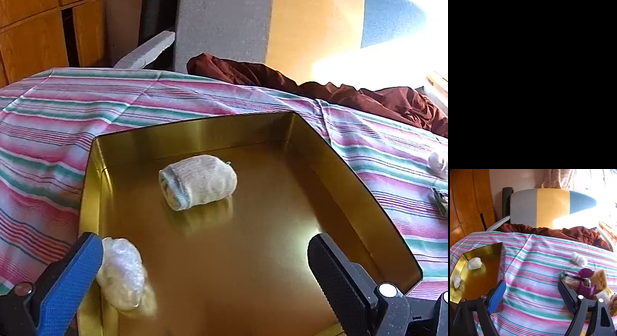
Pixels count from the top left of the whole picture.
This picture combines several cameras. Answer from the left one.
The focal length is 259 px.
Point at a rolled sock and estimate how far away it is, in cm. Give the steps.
Position in the image: (198, 181)
Endpoints: (191, 156), (205, 204)
Span in pixels = √((205 - 191)² + (204 - 156)²) = 50 px
Actual span ≈ 5.3 cm
Distance from the camera = focal length × actual span / span in pixels = 259 × 5.3 / 50 = 27.5 cm
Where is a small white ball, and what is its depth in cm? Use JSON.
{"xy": [120, 273], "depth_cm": 18.1}
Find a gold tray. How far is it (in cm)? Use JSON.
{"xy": [366, 198], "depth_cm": 23.2}
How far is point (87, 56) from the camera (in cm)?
110.8
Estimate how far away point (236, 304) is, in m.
0.198
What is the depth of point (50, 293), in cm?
6.4
